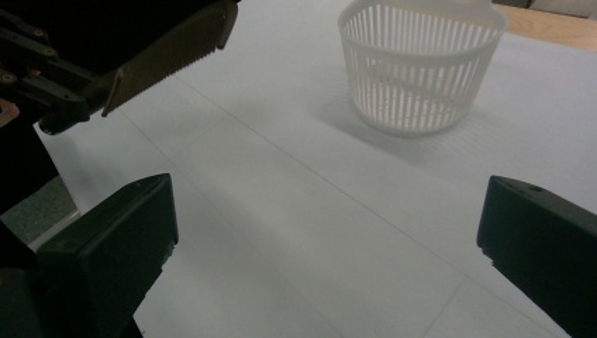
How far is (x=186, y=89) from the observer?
0.443 m

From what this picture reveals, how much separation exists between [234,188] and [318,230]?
101mm

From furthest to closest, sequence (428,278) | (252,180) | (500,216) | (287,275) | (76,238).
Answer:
(252,180) → (287,275) → (428,278) → (500,216) → (76,238)

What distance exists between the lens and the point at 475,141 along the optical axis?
11.34 inches

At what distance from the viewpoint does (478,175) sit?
0.266 metres

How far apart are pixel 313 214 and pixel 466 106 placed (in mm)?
176

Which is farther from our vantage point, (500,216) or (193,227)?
(193,227)

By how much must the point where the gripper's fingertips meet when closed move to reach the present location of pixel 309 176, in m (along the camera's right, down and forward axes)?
(0.002, 0.002, 0.190)

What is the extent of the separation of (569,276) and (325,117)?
0.294 meters

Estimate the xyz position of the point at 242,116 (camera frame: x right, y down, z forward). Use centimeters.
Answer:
(-6.8, -6.5, 38.0)

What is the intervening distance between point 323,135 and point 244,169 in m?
0.092

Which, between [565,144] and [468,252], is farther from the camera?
[565,144]

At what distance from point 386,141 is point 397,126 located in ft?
0.062

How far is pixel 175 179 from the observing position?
0.337 meters

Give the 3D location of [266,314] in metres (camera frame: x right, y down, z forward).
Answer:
(-0.024, 0.111, 0.232)

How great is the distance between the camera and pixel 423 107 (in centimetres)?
27.5

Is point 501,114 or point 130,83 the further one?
point 501,114

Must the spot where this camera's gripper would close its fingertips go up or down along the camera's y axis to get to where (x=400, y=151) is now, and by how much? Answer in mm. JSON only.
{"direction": "up", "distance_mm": 23}

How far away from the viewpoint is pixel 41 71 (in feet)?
0.780

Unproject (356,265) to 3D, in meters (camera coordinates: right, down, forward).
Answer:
(0.046, 0.076, 0.241)

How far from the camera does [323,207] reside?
278mm

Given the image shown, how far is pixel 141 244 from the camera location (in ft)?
0.235

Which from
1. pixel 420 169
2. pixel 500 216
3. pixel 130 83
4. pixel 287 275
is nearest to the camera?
pixel 500 216

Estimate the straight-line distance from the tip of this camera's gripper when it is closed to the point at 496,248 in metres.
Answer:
0.057

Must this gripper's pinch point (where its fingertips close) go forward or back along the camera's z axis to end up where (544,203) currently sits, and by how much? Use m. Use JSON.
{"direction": "back", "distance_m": 0.039}

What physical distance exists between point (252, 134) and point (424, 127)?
0.185m

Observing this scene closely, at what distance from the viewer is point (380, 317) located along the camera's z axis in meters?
0.215
